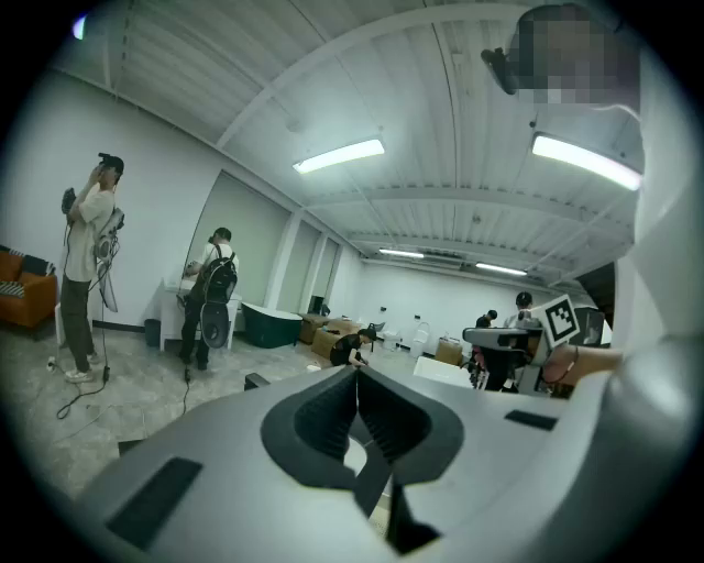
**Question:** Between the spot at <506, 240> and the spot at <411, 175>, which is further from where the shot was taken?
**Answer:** the spot at <506, 240>

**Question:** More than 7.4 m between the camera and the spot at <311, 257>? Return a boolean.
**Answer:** false

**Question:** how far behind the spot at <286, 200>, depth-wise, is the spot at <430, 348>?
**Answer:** 1.41 m

